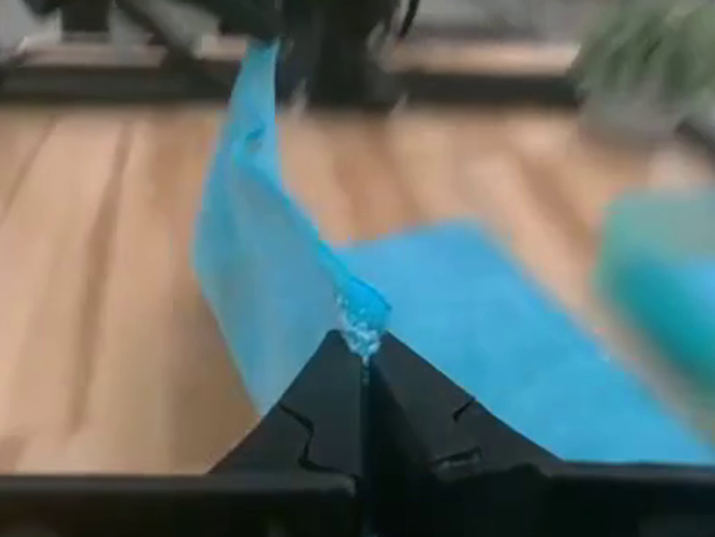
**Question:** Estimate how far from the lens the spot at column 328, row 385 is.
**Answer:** 0.081 meters

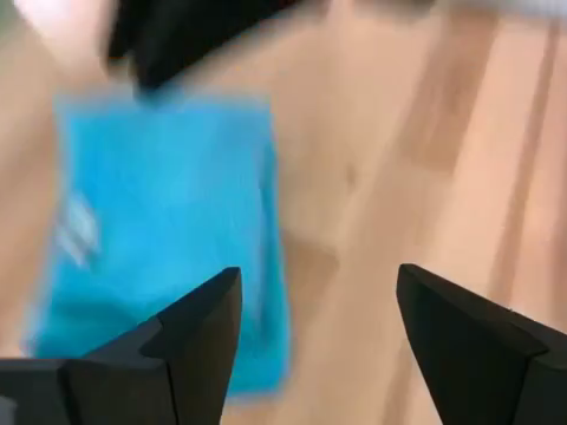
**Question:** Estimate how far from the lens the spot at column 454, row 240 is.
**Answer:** 0.204 meters

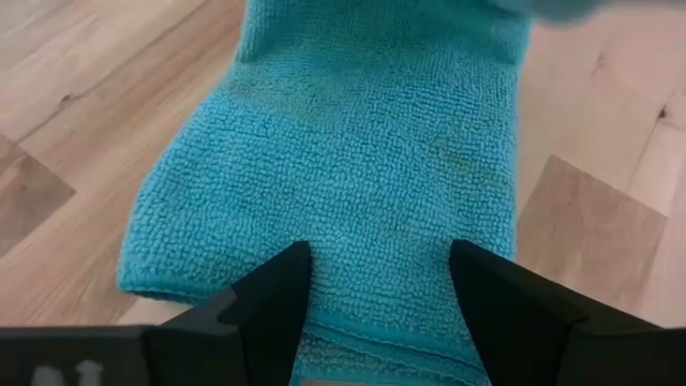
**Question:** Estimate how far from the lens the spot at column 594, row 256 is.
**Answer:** 0.119 meters

